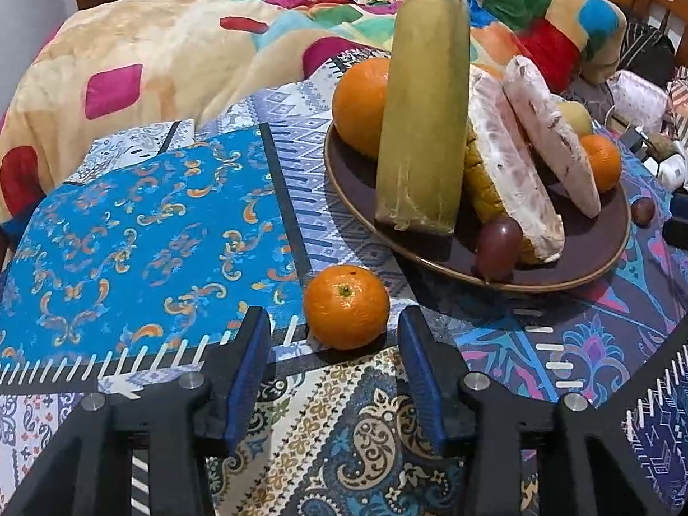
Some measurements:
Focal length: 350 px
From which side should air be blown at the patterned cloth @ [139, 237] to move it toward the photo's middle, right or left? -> left
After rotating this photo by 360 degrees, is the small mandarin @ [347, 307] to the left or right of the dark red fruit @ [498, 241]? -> left
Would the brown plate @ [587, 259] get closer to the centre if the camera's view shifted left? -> no
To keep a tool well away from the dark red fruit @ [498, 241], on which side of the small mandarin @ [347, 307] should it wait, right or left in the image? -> left
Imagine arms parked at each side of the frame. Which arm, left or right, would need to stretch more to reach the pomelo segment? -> left
